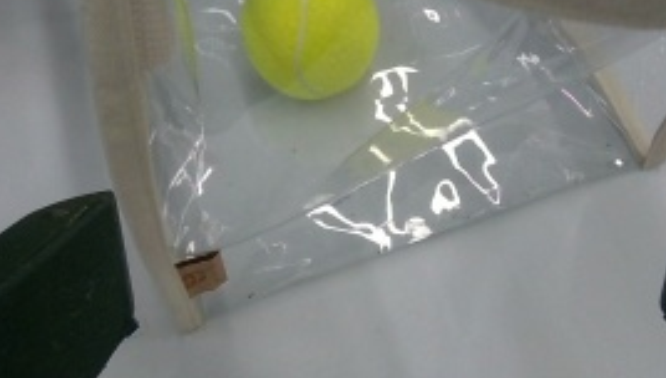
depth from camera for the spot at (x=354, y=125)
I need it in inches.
11 in
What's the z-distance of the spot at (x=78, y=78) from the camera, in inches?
12 in
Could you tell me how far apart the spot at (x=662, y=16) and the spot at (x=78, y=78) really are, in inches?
12 in
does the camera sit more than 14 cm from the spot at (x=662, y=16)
No
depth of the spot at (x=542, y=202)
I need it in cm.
27 cm
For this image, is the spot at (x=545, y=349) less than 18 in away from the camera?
Yes
